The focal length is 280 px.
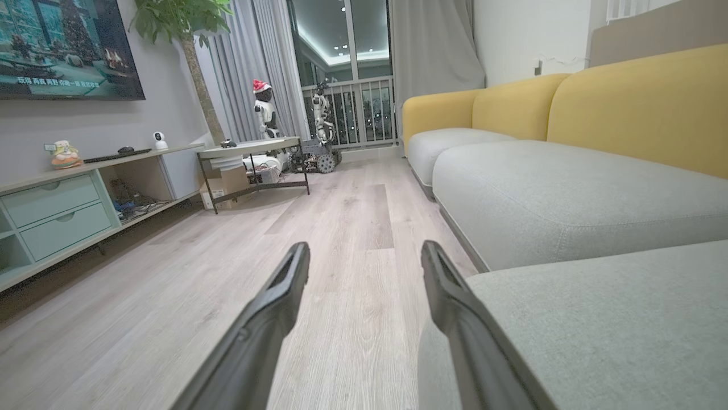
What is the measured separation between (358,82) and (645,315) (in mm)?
3923

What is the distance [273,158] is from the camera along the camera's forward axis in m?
3.170

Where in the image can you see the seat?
(598, 318)

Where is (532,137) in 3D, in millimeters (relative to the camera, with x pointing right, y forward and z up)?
(982, 1630, 393)

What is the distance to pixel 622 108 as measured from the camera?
1030 mm

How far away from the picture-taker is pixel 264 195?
8.296 ft

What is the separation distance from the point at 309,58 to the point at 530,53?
8.807 ft

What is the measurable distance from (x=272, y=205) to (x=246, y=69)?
2.100m

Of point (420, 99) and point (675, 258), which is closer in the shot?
point (675, 258)

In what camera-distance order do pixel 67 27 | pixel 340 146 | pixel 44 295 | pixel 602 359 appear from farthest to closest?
pixel 340 146, pixel 67 27, pixel 44 295, pixel 602 359

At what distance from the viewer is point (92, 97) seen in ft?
5.564

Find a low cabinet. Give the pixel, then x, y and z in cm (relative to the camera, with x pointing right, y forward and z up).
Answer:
(63, 211), at (-139.0, 127.2, -2.6)

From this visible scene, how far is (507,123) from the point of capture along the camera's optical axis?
1.929m

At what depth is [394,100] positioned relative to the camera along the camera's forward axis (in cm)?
372.7

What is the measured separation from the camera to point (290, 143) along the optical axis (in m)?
2.213

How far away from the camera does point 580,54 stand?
164.5cm

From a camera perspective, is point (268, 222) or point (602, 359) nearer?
point (602, 359)

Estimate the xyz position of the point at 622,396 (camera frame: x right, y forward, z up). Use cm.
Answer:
(19.7, 20.6, -14.4)

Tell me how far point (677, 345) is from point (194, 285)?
1.373 meters
